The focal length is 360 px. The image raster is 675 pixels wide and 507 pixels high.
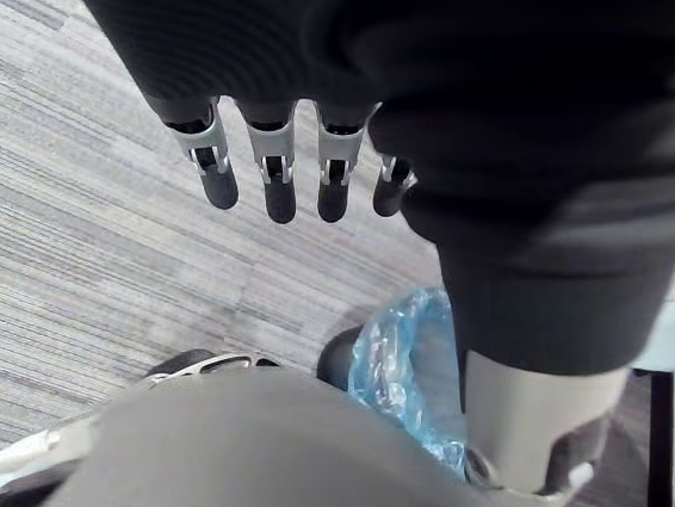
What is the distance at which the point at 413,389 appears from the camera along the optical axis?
0.405 meters

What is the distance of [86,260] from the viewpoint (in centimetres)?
52.6

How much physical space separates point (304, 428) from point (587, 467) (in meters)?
0.090

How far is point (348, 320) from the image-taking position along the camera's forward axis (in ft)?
2.162

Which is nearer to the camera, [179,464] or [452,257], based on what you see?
[452,257]

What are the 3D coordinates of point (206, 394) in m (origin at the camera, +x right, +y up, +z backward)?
(-0.059, -0.064, -0.163)

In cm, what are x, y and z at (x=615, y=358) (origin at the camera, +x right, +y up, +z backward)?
(5.2, -2.0, -6.6)

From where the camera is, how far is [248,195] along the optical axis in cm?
64.8

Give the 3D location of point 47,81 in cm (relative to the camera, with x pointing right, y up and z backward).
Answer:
(-43.8, 25.9, -56.7)

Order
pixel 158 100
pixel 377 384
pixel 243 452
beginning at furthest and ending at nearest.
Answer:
pixel 377 384
pixel 243 452
pixel 158 100

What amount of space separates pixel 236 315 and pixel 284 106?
0.523m

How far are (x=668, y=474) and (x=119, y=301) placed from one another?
4.063 feet

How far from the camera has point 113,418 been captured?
16.7 centimetres

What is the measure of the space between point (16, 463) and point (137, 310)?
1.188 feet

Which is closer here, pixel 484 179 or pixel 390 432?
pixel 484 179

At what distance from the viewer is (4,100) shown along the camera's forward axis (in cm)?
53.8

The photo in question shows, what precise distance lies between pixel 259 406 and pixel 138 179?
54.5 cm

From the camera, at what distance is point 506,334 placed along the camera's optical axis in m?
0.069

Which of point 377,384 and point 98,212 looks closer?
point 377,384

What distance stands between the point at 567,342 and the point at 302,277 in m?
0.591

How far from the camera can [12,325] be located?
18.73 inches

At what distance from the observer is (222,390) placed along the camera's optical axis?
16.4cm

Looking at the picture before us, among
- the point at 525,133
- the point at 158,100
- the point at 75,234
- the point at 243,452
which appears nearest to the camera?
the point at 525,133
